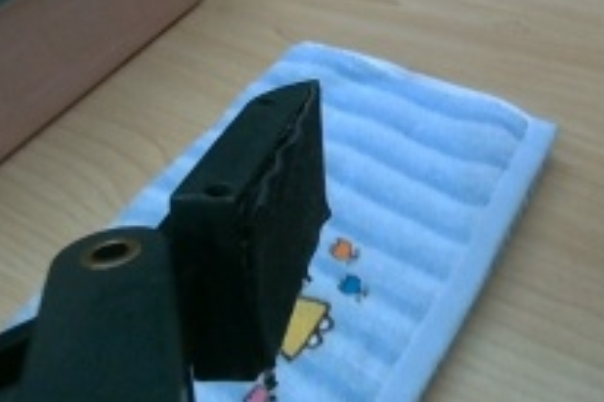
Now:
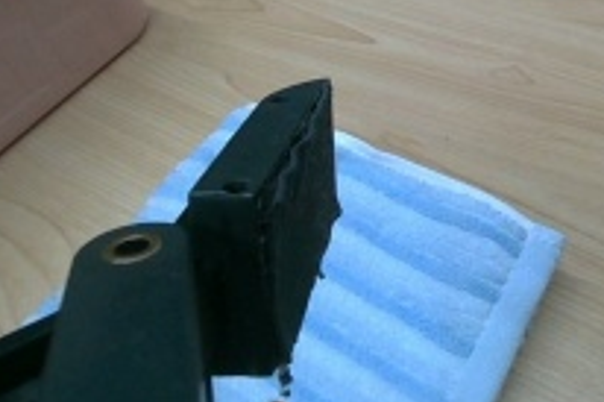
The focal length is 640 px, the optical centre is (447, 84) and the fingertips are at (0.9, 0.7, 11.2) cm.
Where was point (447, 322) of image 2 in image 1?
[469, 185]
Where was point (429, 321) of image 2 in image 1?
[455, 186]
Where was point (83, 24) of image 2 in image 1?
out of view
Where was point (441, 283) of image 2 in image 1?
[464, 160]
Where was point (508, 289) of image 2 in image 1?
[515, 160]
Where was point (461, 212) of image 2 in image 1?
[477, 110]
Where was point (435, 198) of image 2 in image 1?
[456, 103]
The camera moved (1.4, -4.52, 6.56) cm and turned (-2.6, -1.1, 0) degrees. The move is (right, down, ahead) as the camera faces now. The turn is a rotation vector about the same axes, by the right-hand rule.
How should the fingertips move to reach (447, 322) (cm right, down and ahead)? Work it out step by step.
Match in image 1: (469, 185)
Lens distortion: small
Without the rotation = (469, 185) rotated by (2.6, 1.1, 0) degrees = (481, 155)
Disparity in y = 155 - 322 = -167 px
Pixels from centre = 155 - 84 = 71 px
Depth = (focal length * move down - pixels from centre * move ahead) / disparity = (640 * (-4.52) - 71 * 6.56) / (-167) = (-2892.8 - 465.76) / (-167) = -3358.56 / (-167) = 20.1 cm
Right of the camera = (x - centre x) * depth / focal length = (447 - 447) * 20.1 / 640 = 0.0 cm
Down from the camera = (y - centre y) * depth / focal length = (322 - 84) * 20.1 / 640 = 7.5 cm
Offset = (right, down, depth) - fingertips = (0.0, 7.5, 20.1) - (0.9, 0.7, 11.2) = (-0.9, 6.8, 8.9) cm
Between the fingers? no
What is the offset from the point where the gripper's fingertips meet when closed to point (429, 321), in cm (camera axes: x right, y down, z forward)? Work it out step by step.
Match in image 1: (455, 186)
Lens distortion: small
Without the rotation = (455, 186) rotated by (2.6, 1.1, 0) degrees = (467, 156)
Disparity in y = 156 - 321 = -165 px
Pixels from centre = 156 - 84 = 72 px
Depth = (focal length * move down - pixels from centre * move ahead) / disparity = (640 * (-4.52) - 72 * 6.56) / (-165) = (-2892.8 - 472.32) / (-165) = -3365.12 / (-165) = 20.4 cm
Right of the camera = (x - centre x) * depth / focal length = (429 - 447) * 20.4 / 640 = -0.6 cm
Down from the camera = (y - centre y) * depth / focal length = (321 - 84) * 20.4 / 640 = 7.6 cm
Offset = (right, down, depth) - fingertips = (-0.6, 7.6, 20.4) - (0.9, 0.7, 11.2) = (-1.5, 6.9, 9.2) cm
Between the fingers? no
